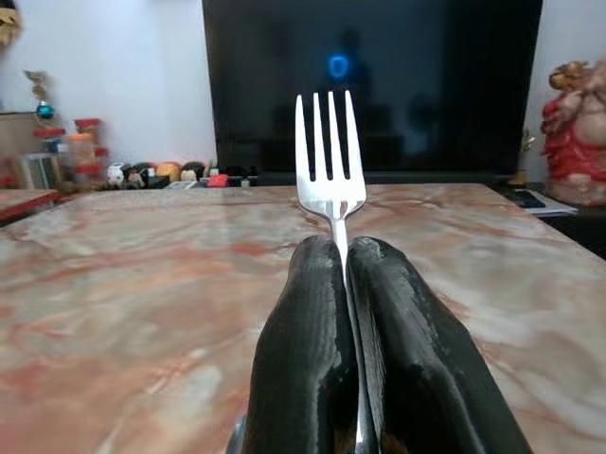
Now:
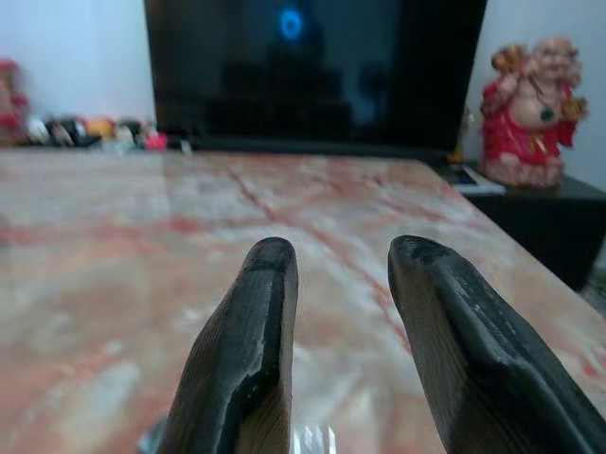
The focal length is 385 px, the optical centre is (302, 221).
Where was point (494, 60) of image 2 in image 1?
[552, 79]
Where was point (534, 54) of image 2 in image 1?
[597, 69]
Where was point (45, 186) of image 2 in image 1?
[127, 220]
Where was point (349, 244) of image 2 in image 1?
[415, 261]
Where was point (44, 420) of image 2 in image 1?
[143, 412]
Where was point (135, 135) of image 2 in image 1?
[200, 178]
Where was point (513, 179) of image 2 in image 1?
[586, 198]
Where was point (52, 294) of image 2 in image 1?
[140, 308]
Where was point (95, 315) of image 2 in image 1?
[178, 325]
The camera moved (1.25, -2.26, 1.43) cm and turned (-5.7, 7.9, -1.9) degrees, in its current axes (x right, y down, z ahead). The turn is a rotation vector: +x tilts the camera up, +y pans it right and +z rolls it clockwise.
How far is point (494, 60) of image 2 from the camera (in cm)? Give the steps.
In image 1: (552, 79)
Lens distortion: small
Without the rotation = (552, 79) rotated by (5.7, -7.9, 1.9) degrees = (495, 54)
Parallax in y = 54 - 60 = -6 px, too small to triangulate
Estimated depth ≈ 129.9 cm
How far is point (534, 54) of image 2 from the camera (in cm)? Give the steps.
In image 1: (597, 69)
Lens distortion: small
Without the rotation = (597, 69) rotated by (5.7, -7.9, 1.9) degrees = (535, 48)
Parallax in y = 48 - 54 = -6 px, too small to triangulate
Estimated depth ≈ 123.3 cm
